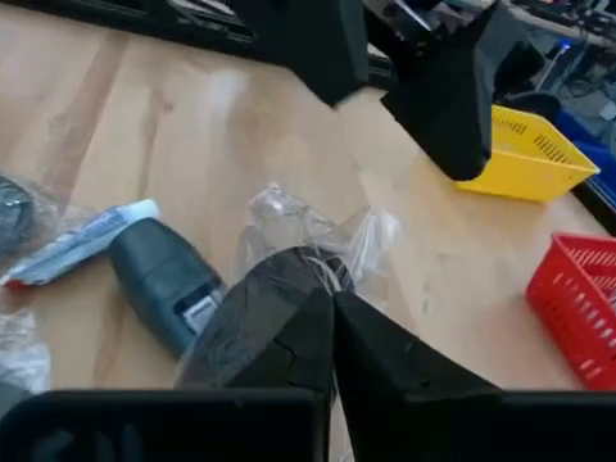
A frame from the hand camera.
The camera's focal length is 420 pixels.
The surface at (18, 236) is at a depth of 8.9 in.
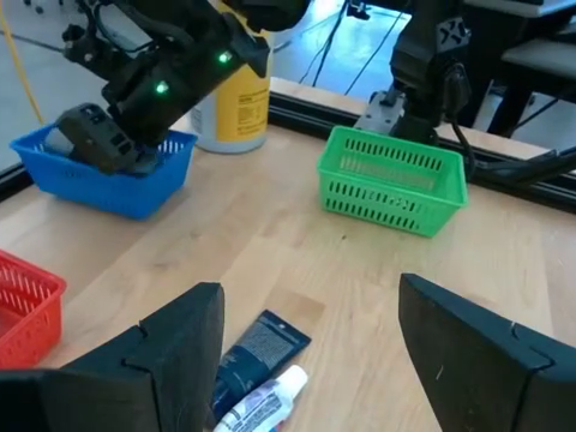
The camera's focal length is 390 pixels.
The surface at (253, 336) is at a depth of 11.3 in.
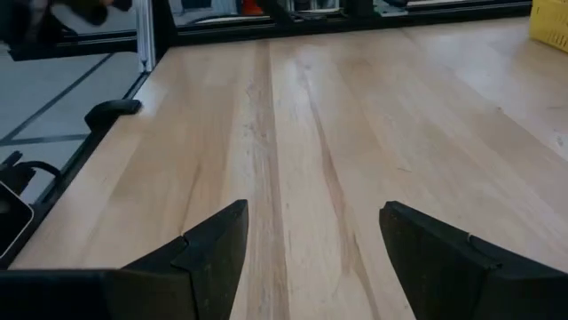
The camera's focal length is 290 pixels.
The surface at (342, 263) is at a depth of 6.9 in.
